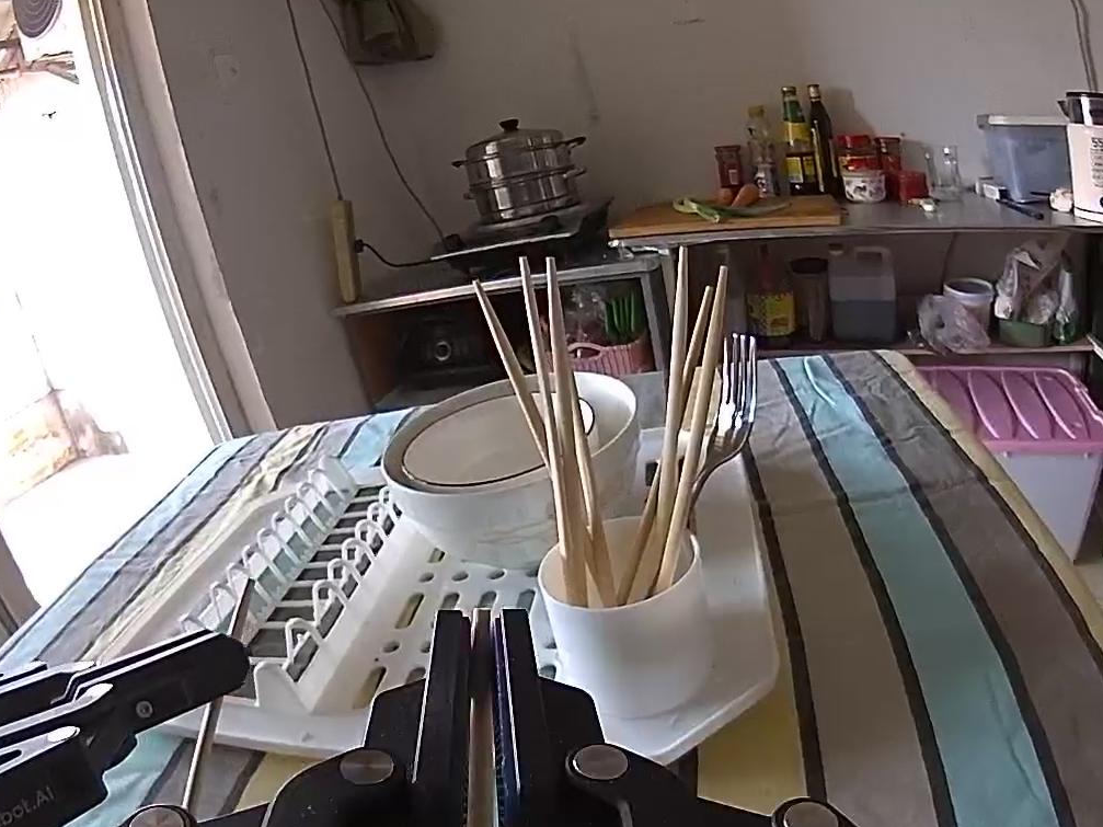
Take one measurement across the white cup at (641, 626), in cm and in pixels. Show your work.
Real size ≈ 6.3 cm
Endpoints: (554, 637), (709, 618)
Apparent size = √((709 - 554)² + (637 - 618)²) = 156 px
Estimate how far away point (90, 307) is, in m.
2.74
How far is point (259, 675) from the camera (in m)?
0.31
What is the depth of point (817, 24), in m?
1.15
